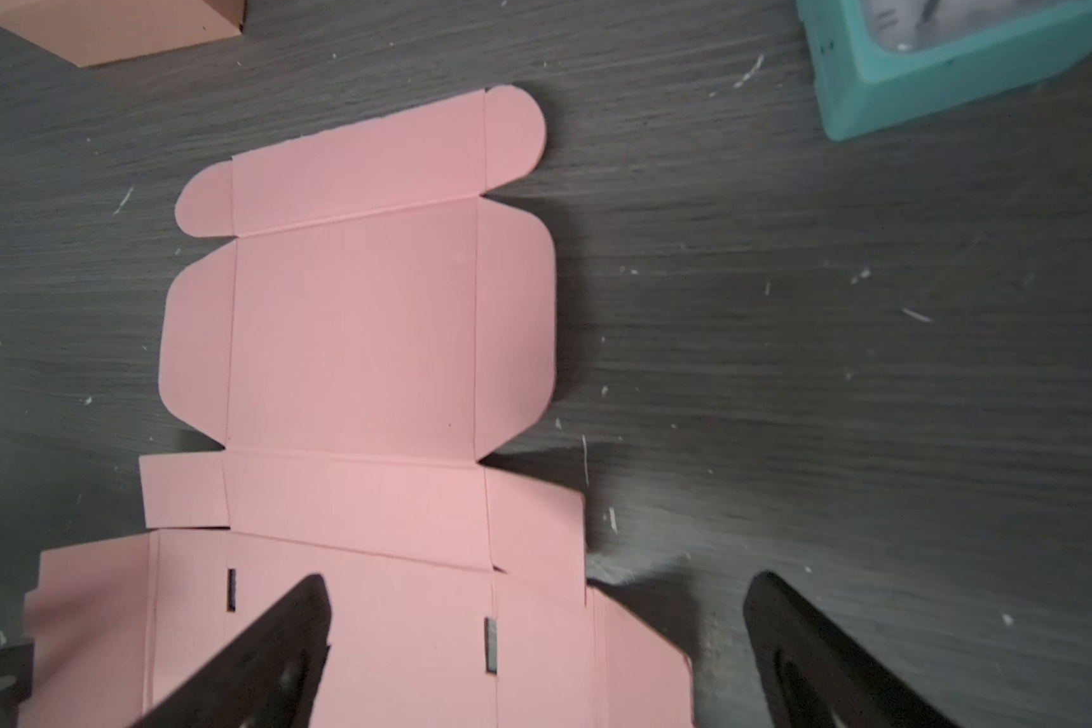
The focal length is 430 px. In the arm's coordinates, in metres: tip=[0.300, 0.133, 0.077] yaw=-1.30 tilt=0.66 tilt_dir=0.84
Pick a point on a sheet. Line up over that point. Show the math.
Sheet: at (354, 334)
Spot straight below the gripper: (605, 512)
Gap right in the image ≈ -0.110 m
Gap up in the image ≈ 0.065 m
Image right, in the arm's axes = (cos(yaw), sin(yaw)) = (cos(-1.30), sin(-1.30)) = (0.267, -0.964)
Image up, in the arm's axes = (-sin(yaw), cos(yaw)) = (0.964, 0.267)
Move = gap right × image right + gap up × image up = -0.110 × (0.267, -0.964) + 0.065 × (0.964, 0.267) = (0.033, 0.123) m
New position = tip + move = (0.300, 0.133) + (0.033, 0.123) = (0.333, 0.256) m
Length of the move = √(0.033² + 0.123²) = 0.127 m
Lined up before moving (within 0.02 m)? 0.127 ≥ 0.02, so no
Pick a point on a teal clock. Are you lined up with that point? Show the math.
Teal clock: at (949, 84)
Spot straight below the gripper: (605, 512)
Gap right in the image ≈ 0.098 m
Gap up in the image ≈ 0.116 m
Image right, in the arm's axes = (cos(yaw), sin(yaw)) = (cos(-1.30), sin(-1.30)) = (0.267, -0.964)
Image up, in the arm's axes = (-sin(yaw), cos(yaw)) = (0.964, 0.267)
Move = gap right × image right + gap up × image up = 0.098 × (0.267, -0.964) + 0.116 × (0.964, 0.267) = (0.138, -0.064) m
New position = tip + move = (0.300, 0.133) + (0.138, -0.064) = (0.438, 0.069) m
Length of the move = √(0.138² + (-0.064)²) = 0.152 m
Lined up (within 0.02 m)? 0.152 ≥ 0.02, so no
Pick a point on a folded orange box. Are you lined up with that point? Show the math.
Folded orange box: at (110, 11)
Spot straight below the gripper: (605, 512)
Gap right in the image ≈ -0.244 m
Gap up in the image ≈ 0.225 m
Image right, in the arm's axes = (cos(yaw), sin(yaw)) = (cos(-1.30), sin(-1.30)) = (0.267, -0.964)
Image up, in the arm's axes = (-sin(yaw), cos(yaw)) = (0.964, 0.267)
Move = gap right × image right + gap up × image up = -0.244 × (0.267, -0.964) + 0.225 × (0.964, 0.267) = (0.152, 0.295) m
New position = tip + move = (0.300, 0.133) + (0.152, 0.295) = (0.452, 0.428) m
Length of the move = √(0.152² + 0.295²) = 0.332 m
Lined up (within 0.02 m)? 0.332 ≥ 0.02, so no
